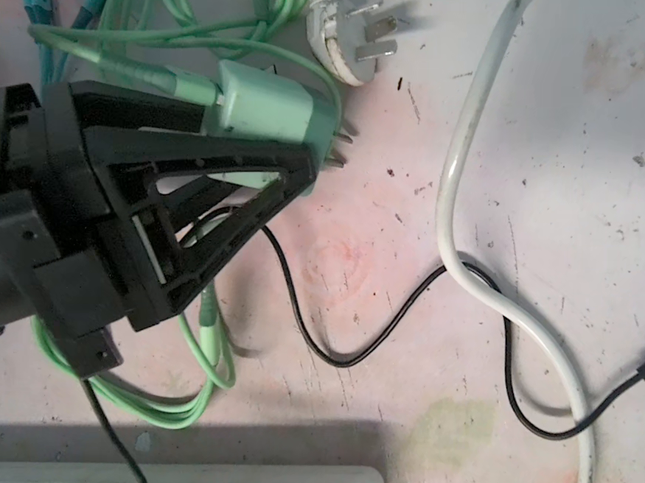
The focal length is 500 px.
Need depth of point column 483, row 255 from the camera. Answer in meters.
0.211 meters
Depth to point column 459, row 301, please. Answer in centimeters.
21.5 centimeters
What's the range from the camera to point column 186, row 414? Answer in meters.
0.274 meters
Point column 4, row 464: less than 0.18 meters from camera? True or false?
false
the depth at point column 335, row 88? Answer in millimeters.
243 millimeters
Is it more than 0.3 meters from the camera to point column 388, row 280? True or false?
false
